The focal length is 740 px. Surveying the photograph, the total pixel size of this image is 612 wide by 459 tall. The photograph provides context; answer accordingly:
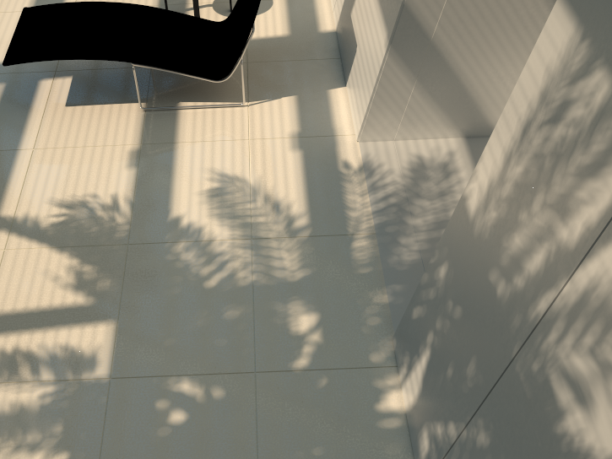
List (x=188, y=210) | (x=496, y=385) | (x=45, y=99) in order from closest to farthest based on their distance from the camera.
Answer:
(x=496, y=385)
(x=188, y=210)
(x=45, y=99)

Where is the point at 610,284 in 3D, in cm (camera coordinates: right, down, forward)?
(95, 18, 236)

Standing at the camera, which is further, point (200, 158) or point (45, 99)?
point (45, 99)

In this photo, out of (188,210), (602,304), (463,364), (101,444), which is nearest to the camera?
(602,304)

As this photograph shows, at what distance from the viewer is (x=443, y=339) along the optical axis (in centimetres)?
355

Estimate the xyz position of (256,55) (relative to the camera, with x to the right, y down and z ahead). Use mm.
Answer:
(-440, -1476, 6757)

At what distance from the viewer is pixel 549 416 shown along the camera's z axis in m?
2.54

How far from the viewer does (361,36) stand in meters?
6.07

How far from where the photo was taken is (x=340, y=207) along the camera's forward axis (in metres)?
5.19

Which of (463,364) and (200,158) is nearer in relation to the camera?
(463,364)

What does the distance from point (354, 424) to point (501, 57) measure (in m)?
2.90

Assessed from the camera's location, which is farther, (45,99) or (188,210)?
(45,99)

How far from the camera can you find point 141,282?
4.62 metres

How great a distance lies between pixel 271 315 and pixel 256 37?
3.39m

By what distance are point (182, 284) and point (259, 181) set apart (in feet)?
3.71

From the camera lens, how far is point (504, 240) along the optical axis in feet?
10.2

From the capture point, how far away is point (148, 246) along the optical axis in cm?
487

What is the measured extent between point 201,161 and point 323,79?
1443 millimetres

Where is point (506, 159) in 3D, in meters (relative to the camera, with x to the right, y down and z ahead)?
(0.83, -0.28, 3.24)

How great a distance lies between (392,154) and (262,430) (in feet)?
8.53

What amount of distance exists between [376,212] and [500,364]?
231 centimetres

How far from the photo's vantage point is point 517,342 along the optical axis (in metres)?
2.85

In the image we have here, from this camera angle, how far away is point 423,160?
5596mm
